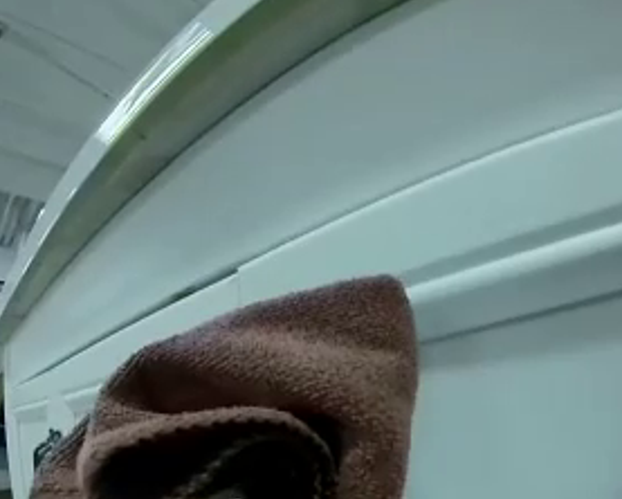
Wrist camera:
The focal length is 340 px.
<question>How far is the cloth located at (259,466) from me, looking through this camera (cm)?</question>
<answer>7.5cm</answer>
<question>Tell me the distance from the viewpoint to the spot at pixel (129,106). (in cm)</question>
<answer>21.0cm</answer>
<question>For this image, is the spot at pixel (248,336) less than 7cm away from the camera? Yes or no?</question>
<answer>No</answer>
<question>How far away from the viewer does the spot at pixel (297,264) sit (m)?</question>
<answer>0.137m</answer>
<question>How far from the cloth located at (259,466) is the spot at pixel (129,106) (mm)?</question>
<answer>227mm</answer>
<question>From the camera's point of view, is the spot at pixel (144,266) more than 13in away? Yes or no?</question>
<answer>No</answer>
